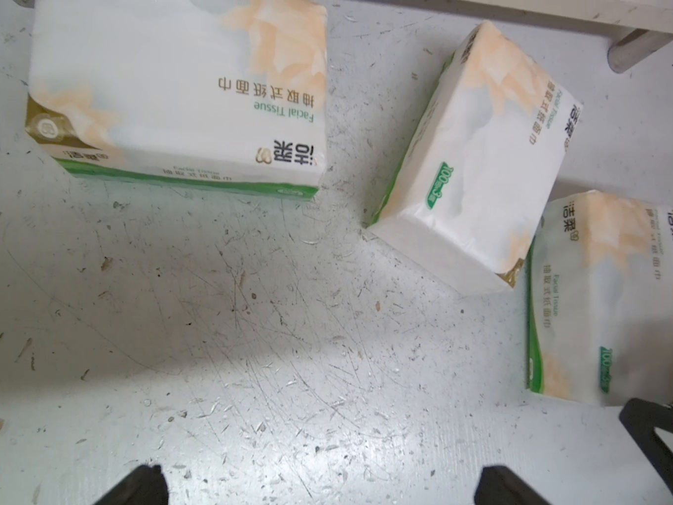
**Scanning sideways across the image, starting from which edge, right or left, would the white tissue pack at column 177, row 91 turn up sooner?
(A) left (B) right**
(A)

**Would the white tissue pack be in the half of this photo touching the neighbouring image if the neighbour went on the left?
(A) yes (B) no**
(A)

